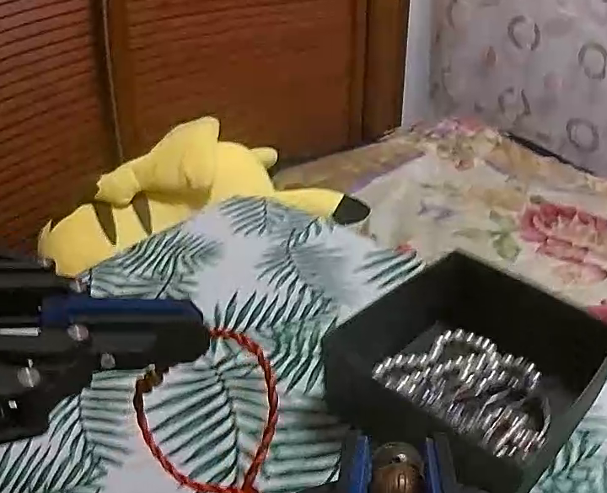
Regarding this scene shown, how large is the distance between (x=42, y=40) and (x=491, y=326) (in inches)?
35.86

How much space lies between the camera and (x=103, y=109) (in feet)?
3.20

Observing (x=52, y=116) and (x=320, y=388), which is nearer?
(x=320, y=388)

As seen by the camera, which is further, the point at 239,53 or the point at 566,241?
the point at 239,53

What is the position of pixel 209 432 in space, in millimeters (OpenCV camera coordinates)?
(-59, 108, 293)

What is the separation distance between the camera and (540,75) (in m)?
1.92

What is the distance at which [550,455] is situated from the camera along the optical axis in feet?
0.74

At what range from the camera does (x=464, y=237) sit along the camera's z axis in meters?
1.02

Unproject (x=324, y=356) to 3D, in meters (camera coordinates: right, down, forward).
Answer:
(0.011, 0.059, 0.274)

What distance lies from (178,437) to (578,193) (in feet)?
3.98

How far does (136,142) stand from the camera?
3.336ft

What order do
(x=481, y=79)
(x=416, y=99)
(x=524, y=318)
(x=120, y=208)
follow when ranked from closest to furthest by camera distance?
(x=524, y=318)
(x=120, y=208)
(x=481, y=79)
(x=416, y=99)

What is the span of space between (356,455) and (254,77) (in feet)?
3.82

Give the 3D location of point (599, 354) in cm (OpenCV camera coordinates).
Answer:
(17.4, 6.1, 26.6)

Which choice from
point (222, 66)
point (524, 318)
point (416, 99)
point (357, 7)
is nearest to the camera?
point (524, 318)

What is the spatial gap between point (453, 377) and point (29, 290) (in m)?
0.24

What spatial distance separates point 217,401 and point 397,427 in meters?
0.12

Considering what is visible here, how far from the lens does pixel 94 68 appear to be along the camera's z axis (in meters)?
0.93

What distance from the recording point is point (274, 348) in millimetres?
353

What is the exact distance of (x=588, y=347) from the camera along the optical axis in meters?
0.27

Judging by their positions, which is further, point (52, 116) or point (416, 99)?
point (416, 99)

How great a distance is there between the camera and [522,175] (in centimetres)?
127.9

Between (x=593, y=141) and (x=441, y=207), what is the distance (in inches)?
45.78
